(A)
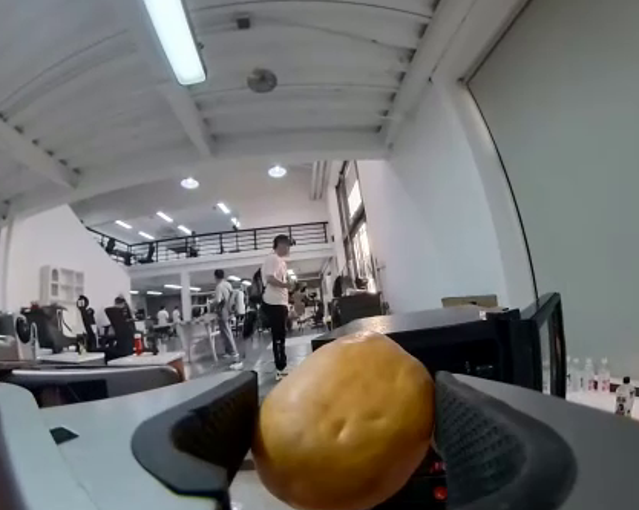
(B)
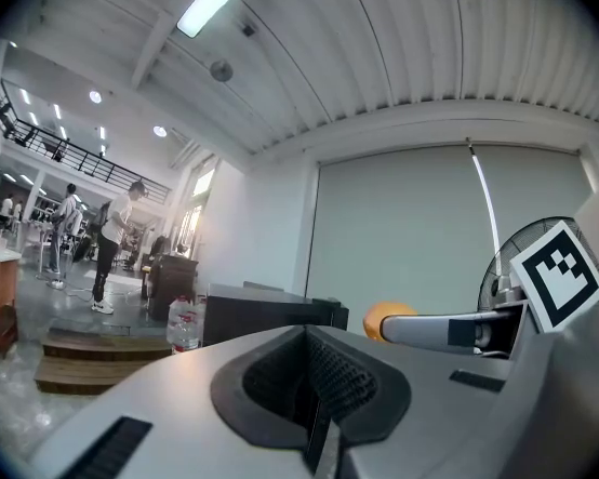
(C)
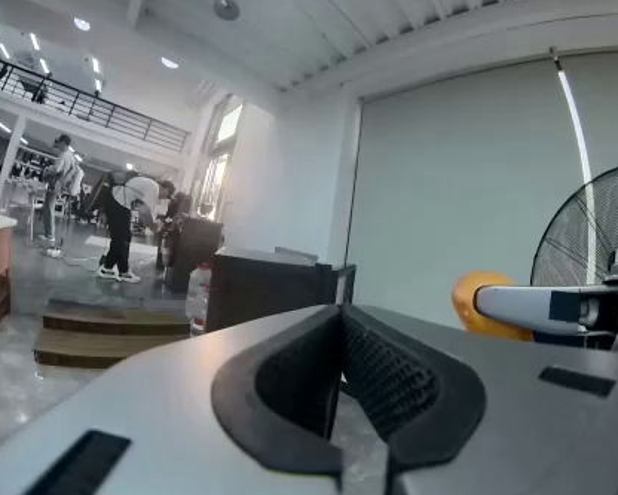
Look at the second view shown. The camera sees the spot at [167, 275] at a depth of 1815 mm.
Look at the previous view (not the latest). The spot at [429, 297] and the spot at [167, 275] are 2964 mm apart.
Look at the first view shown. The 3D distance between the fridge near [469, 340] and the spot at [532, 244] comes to 1316 mm.
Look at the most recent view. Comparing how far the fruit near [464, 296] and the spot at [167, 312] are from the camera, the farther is the spot at [167, 312].
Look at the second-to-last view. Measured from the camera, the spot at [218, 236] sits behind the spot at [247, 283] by 708 mm.
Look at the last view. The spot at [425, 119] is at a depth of 1527 mm.
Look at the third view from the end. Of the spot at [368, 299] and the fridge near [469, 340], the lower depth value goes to the fridge near [469, 340].
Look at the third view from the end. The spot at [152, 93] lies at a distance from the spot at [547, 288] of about 3316 mm.
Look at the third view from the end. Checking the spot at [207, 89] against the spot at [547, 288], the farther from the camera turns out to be the spot at [207, 89].
